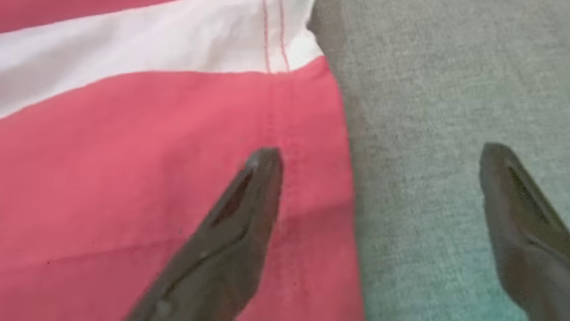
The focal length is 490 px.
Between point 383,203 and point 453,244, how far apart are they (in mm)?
20

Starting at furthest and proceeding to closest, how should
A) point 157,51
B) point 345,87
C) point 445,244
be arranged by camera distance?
1. point 157,51
2. point 345,87
3. point 445,244

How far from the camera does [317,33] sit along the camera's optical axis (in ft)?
0.510

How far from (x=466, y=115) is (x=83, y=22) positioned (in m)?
0.131

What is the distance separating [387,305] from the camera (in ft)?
0.361

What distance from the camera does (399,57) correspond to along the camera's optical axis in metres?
0.143

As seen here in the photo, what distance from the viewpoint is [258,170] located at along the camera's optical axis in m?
0.100

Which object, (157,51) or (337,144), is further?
(157,51)

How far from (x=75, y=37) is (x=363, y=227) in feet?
0.383

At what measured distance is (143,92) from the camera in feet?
0.510

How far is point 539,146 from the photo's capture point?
12.0 cm

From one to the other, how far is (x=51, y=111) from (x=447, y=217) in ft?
0.398

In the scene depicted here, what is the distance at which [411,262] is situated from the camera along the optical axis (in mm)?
113

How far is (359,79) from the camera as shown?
5.58 inches

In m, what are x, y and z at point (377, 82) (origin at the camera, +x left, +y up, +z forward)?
(-0.027, 0.023, 0.140)

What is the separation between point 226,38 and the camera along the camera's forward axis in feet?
0.517

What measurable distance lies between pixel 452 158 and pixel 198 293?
2.97 inches

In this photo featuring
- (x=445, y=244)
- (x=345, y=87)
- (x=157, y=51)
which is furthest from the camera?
(x=157, y=51)

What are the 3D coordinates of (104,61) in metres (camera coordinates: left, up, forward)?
(0.057, 0.032, 0.167)

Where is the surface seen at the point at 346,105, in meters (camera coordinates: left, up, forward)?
(-0.017, 0.016, 0.138)

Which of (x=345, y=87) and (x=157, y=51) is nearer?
(x=345, y=87)

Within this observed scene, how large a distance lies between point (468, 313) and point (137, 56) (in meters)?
0.123
